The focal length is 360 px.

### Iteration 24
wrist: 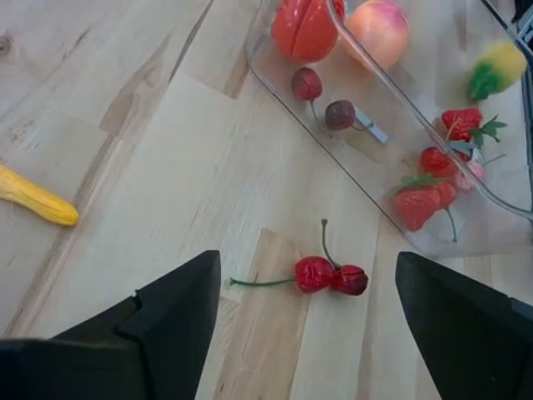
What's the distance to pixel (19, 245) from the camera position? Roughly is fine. 17 centimetres
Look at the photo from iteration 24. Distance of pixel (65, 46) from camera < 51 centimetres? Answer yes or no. yes
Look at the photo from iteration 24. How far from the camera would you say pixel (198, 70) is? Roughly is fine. 25 centimetres

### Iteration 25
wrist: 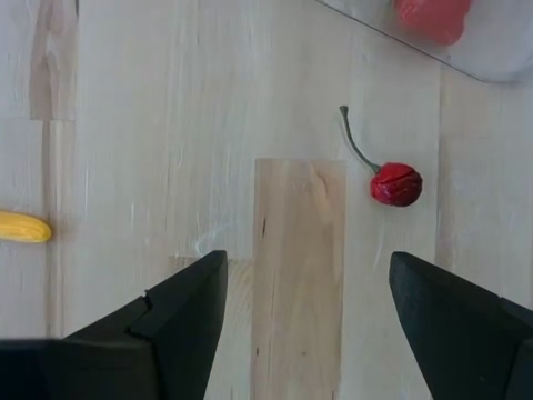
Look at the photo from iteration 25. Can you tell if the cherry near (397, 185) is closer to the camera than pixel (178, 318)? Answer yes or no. no
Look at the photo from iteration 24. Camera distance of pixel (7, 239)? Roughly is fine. 17 centimetres
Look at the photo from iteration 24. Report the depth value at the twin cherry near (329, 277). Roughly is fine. 22 centimetres
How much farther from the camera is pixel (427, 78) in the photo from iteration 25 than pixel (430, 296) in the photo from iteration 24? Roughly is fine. 8 centimetres
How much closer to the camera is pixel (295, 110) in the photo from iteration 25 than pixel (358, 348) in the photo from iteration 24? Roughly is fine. 6 centimetres
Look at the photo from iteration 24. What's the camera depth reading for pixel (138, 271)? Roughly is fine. 19 centimetres
